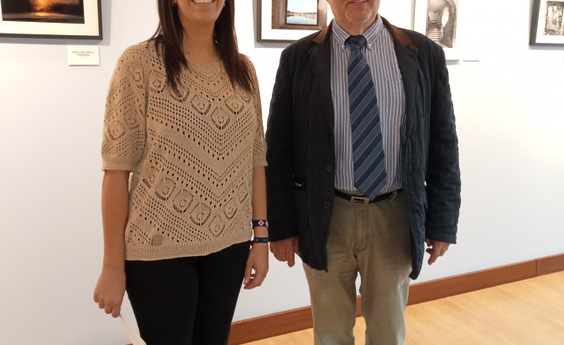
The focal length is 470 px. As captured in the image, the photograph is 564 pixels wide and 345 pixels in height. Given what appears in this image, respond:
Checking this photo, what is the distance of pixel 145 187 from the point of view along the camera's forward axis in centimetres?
113

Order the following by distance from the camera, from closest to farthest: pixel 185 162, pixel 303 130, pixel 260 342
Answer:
pixel 185 162
pixel 303 130
pixel 260 342

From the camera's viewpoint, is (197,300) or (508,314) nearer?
(197,300)

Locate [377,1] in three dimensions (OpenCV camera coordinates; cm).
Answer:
(29, -51, 141)

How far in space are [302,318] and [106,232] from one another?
5.26ft

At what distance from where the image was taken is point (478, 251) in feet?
9.50

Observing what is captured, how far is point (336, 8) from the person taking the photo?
56.1 inches

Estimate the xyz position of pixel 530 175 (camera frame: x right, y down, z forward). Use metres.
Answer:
(1.55, 0.02, 2.93)

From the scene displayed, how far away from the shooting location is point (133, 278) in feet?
3.77

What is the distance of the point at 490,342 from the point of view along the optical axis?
2359mm

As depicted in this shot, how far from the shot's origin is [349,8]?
139cm

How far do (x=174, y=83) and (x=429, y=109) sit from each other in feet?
2.59

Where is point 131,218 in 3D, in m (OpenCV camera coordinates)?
(-0.36, 0.11, 1.14)

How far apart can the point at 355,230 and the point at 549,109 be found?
6.84 ft

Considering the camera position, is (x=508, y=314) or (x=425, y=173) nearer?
(x=425, y=173)

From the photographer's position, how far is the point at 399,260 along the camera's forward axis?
1490 mm

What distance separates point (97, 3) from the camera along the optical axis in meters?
1.84

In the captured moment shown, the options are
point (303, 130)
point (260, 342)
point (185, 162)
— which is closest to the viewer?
point (185, 162)

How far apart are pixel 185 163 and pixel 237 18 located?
3.85 ft

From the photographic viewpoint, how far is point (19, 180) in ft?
6.18

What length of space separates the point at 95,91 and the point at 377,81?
3.85 feet

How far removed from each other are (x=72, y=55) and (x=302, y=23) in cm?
101

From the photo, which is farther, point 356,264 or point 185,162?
point 356,264
